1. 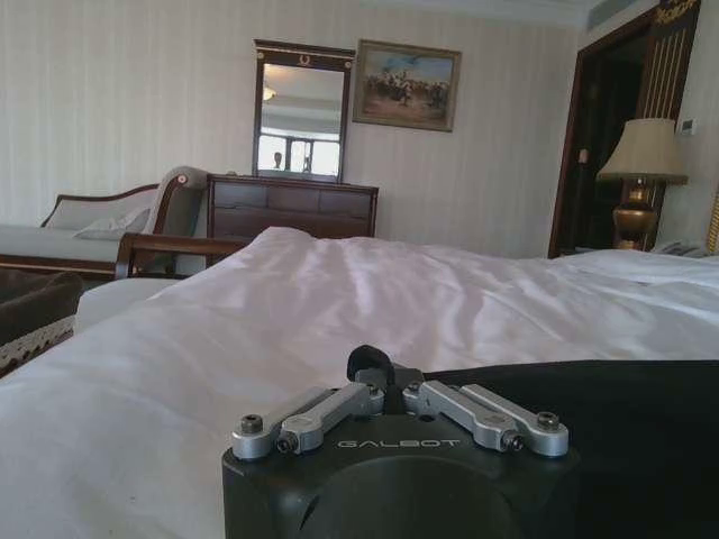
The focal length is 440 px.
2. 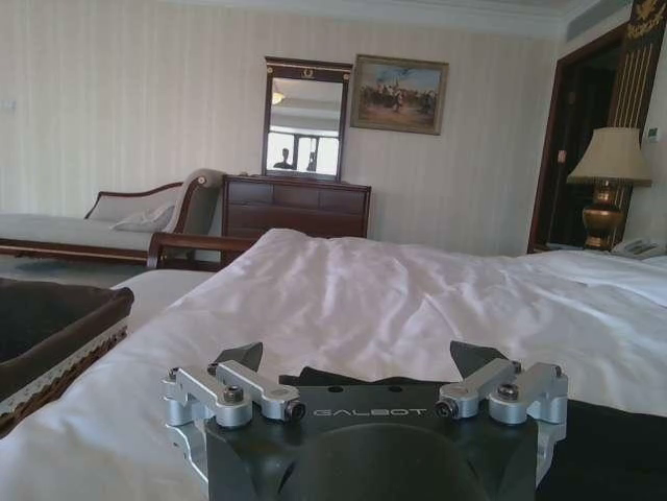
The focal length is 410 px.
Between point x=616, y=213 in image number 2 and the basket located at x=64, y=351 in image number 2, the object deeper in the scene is point x=616, y=213 in image number 2.
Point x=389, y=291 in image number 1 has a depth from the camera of 2 feet.
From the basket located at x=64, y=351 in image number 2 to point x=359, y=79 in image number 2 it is 12 feet.
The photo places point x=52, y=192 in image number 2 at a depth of 12 feet.
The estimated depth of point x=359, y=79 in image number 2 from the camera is 12 feet.
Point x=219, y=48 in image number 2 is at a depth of 11 feet.
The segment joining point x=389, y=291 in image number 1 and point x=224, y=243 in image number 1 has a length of 4 feet.
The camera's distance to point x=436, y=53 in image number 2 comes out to 12 feet.
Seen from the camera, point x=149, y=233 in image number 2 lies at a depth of 10 feet.
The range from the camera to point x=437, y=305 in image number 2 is 3 feet.
